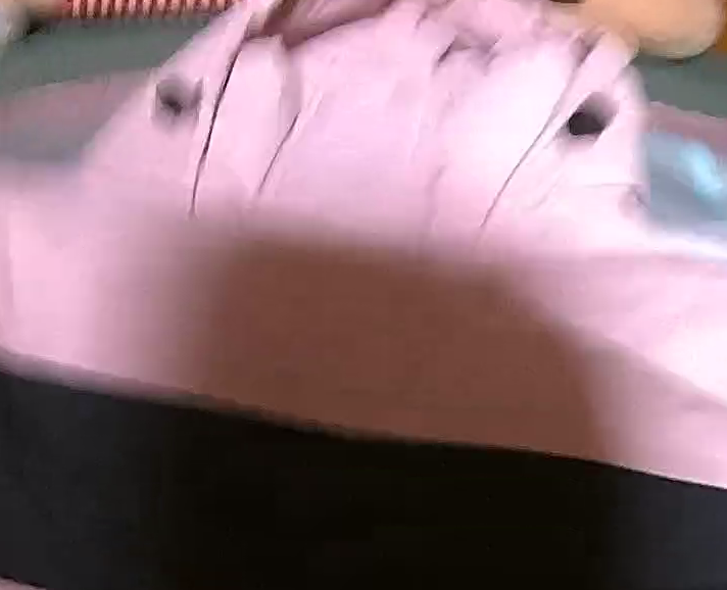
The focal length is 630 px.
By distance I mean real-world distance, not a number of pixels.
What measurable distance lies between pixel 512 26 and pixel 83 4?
608 millimetres

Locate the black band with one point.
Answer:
(302,529)

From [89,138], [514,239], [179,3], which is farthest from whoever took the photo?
[179,3]

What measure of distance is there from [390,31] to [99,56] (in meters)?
0.384

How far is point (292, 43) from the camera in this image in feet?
1.233

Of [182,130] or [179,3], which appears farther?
[179,3]

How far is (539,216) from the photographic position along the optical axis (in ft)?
0.788

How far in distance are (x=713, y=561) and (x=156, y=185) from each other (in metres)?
0.236

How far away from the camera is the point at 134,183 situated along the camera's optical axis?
0.253 metres

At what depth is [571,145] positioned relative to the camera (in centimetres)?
25.1

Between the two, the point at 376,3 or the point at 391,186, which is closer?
the point at 391,186

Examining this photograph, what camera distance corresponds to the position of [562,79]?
0.266 metres

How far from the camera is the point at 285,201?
0.244 meters

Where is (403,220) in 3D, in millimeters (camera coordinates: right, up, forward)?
(15, 28, 237)

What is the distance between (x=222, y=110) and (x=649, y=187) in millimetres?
256

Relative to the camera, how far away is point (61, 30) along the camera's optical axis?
78.1cm

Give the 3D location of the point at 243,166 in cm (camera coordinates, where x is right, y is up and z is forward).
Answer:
(-4.9, 5.4, 25.4)

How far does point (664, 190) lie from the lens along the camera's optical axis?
0.360 metres
